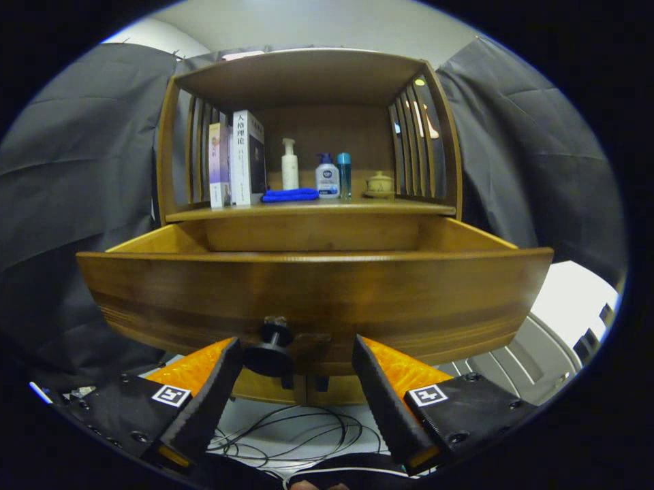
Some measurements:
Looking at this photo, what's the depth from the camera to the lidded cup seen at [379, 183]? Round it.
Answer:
About 57 centimetres
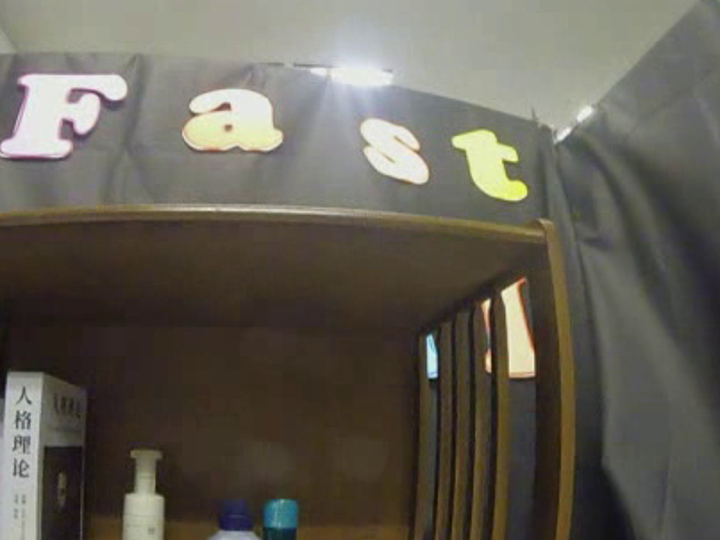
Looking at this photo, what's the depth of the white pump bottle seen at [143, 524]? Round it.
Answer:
About 51 centimetres
